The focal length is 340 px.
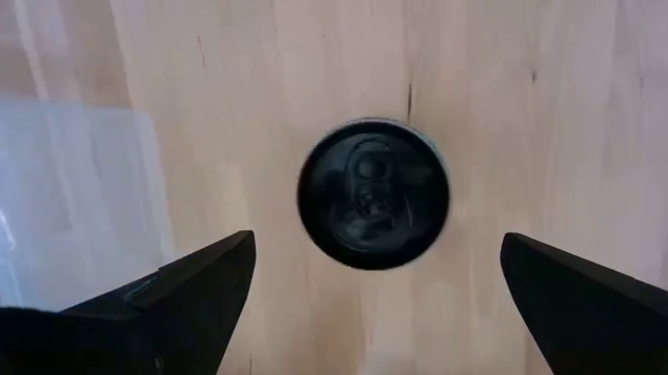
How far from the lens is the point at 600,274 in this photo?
0.074m

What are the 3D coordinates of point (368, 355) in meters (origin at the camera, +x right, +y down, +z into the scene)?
(0.030, 0.154, 0.315)

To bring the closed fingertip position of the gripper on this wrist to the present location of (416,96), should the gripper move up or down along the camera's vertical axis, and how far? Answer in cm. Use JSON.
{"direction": "up", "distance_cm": 9.1}

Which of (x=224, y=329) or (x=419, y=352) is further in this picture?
(x=419, y=352)

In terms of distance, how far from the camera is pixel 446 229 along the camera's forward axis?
0.277 meters

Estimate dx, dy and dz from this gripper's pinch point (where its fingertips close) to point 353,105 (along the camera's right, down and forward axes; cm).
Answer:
(0.3, -8.6, 15.7)

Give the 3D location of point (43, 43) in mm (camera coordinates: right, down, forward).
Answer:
(-256, -129, 292)

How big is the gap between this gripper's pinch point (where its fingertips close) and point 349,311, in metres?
0.218

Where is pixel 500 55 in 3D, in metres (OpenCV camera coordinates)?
(0.119, -0.098, 0.243)

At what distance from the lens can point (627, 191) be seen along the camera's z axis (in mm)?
250

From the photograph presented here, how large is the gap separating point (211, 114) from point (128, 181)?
106 millimetres

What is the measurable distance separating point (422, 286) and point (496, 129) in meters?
0.143

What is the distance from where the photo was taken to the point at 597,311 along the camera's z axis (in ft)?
0.227

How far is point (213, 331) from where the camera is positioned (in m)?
0.082

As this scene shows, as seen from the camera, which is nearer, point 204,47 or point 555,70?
point 555,70

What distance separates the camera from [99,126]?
30.2 centimetres

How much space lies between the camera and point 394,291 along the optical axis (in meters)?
0.296

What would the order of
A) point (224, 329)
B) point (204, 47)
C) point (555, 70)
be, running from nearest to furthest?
point (224, 329) < point (555, 70) < point (204, 47)

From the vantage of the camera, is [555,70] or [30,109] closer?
[555,70]

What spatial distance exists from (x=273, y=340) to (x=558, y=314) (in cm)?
29.5

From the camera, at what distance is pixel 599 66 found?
0.235 meters

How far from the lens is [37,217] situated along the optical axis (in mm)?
334

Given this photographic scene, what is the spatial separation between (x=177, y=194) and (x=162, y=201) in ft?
0.060

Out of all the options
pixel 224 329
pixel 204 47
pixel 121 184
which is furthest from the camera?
pixel 121 184

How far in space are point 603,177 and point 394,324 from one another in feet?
0.672

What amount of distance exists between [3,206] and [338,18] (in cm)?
37.7

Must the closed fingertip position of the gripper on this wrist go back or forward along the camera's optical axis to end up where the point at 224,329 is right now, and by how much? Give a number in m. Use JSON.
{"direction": "back", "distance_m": 0.021}
